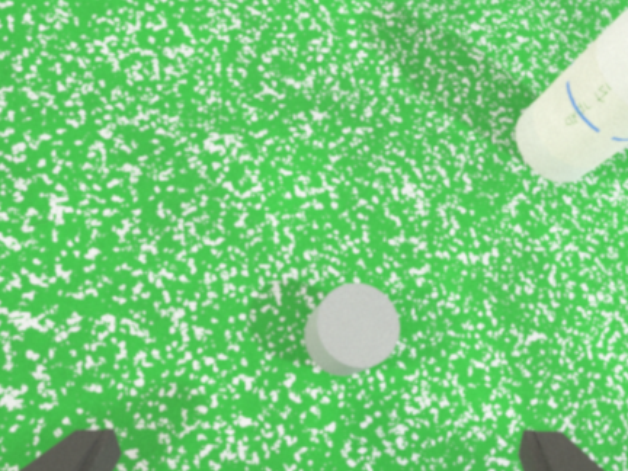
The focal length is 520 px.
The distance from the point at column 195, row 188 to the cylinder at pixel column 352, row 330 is 0.084m.
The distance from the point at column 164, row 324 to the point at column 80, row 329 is 0.026m.
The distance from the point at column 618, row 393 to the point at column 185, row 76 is 0.232m.
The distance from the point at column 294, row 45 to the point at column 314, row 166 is 0.061m.
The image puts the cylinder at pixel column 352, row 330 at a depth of 0.177m.
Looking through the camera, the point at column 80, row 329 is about 0.180m away.
